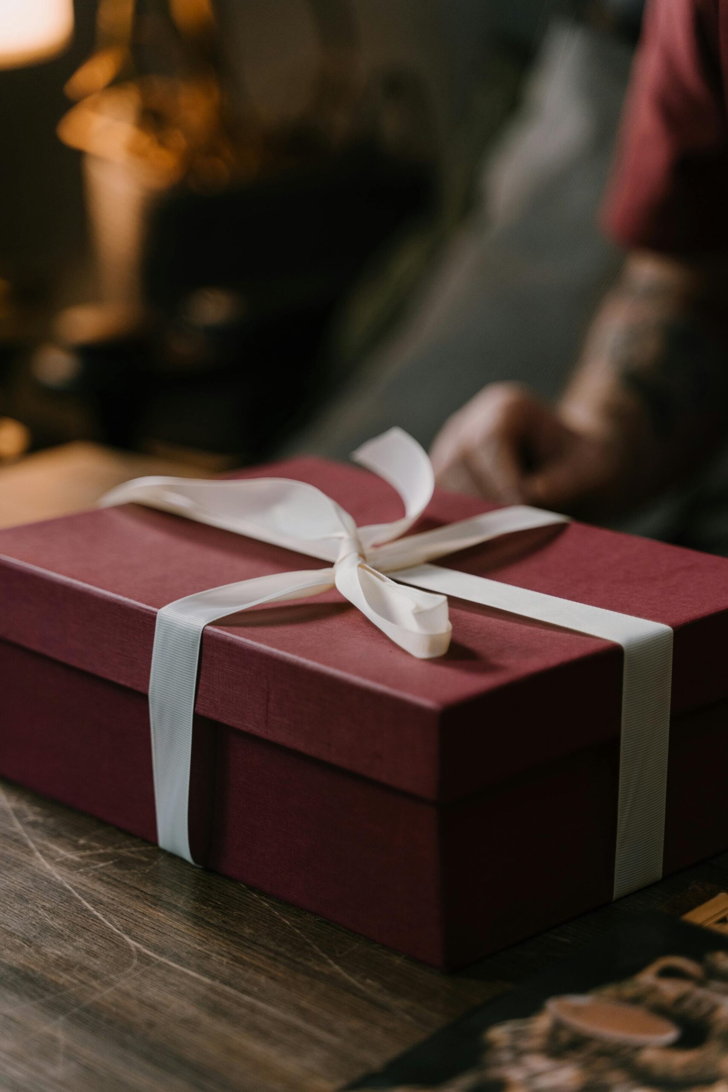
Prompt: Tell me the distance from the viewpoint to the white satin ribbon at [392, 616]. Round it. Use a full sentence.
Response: The white satin ribbon at [392, 616] appears at a camera distance of 0.87 meters.

